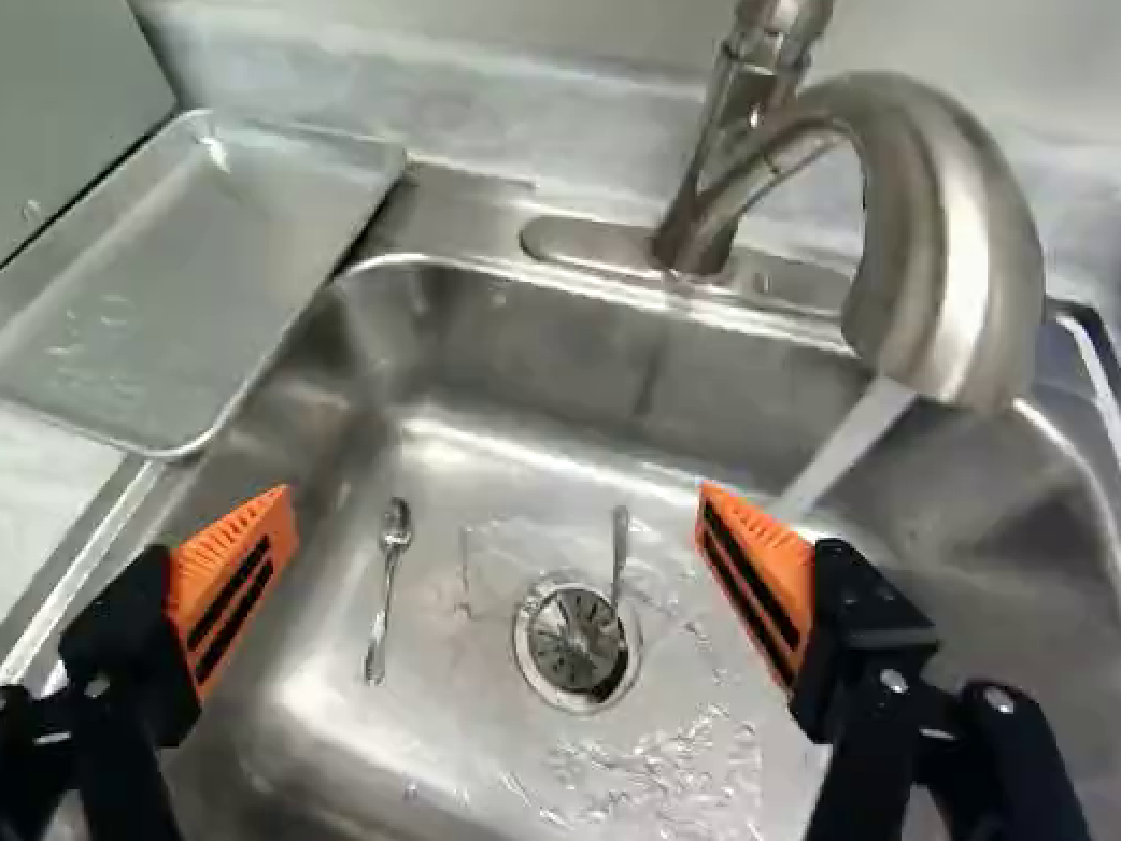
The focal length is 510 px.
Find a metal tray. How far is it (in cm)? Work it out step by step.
Pixel: (181, 284)
Edge pixels: (44, 413), (333, 133)
Size in the image = √((333 - 44)² + (413 - 133)²) = 402 px
Physical size ≈ 31.8 cm
Depth = focal length × physical size / size in the image = 510 × 31.8 / 402 = 40.3 cm
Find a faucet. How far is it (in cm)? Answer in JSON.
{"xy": [954, 250], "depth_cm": 14.2}
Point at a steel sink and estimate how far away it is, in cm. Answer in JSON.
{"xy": [405, 768], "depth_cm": 40.8}
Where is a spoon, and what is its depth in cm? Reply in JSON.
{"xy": [388, 588], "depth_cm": 47.8}
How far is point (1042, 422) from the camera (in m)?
0.325
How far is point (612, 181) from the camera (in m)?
0.449
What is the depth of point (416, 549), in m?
0.495
